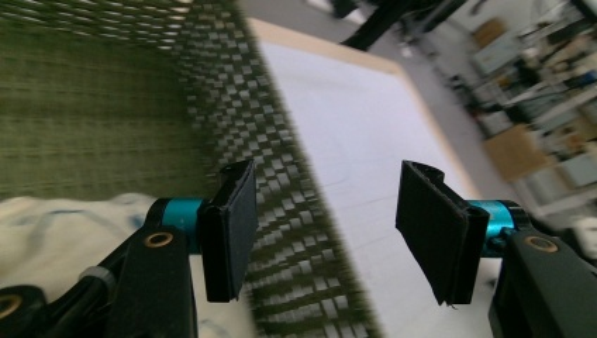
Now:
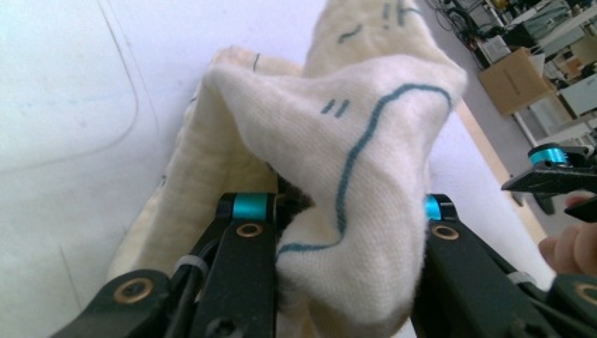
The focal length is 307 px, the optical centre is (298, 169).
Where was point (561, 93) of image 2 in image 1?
[559, 166]
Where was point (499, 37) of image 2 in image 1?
[502, 112]
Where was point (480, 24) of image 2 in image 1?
[485, 100]
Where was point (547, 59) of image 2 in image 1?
[545, 134]
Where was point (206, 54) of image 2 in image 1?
[358, 147]
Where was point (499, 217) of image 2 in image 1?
hidden
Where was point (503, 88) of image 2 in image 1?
[504, 157]
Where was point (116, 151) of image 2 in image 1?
[345, 181]
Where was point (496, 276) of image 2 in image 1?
on the gripper
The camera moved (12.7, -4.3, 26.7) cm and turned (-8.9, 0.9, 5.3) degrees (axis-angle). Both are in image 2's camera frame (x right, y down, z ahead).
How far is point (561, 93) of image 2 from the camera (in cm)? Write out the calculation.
Same point in image 1: (559, 166)
Lens distortion: small
With the camera's turn undone = (559, 166) rotated by (8.9, -0.9, -5.3) degrees = (552, 94)
Parallax in x = 552 - 561 = -9 px, too small to triangulate
Estimated depth ≈ 299.1 cm
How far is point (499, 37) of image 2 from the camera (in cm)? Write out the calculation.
Same point in image 1: (502, 112)
Lens distortion: small
With the camera's turn undone = (502, 112) rotated by (8.9, -0.9, -5.3) degrees = (496, 42)
Parallax in y = 42 - 37 = 5 px, too small to triangulate
Estimated depth ≈ 281.1 cm
